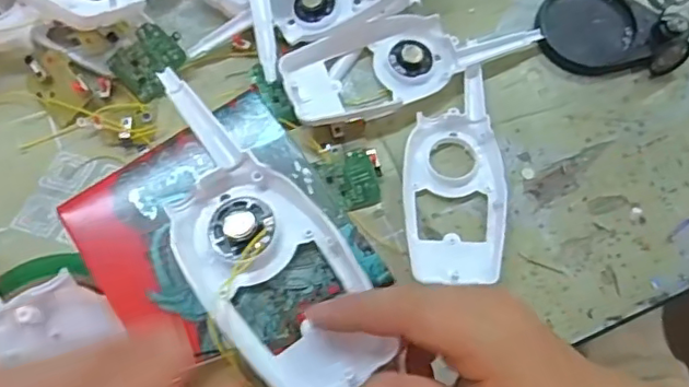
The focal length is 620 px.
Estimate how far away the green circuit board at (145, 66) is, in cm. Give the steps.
Edges: (175, 34), (126, 88)
Actual span ≈ 4.6 cm
Apparent span = √((175 − 126)² + (88 − 34)²) = 73 px
Depth = focal length × actual span ÷ apparent span = 620 × 4.6 ÷ 73 = 39.1 cm
